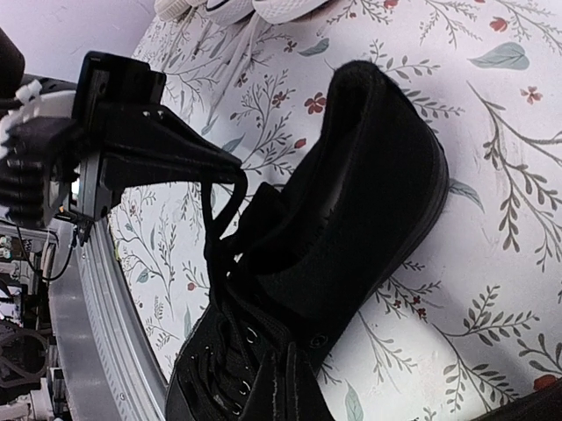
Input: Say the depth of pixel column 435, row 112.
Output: about 5.4 inches
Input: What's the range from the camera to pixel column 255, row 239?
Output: about 5.3 inches
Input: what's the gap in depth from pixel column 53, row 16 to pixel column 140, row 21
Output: about 5.1 inches
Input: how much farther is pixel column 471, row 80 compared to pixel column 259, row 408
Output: about 2.6 inches
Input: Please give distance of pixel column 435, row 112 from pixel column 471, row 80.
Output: about 1.1 inches
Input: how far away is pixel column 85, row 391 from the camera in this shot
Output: about 16.4 inches
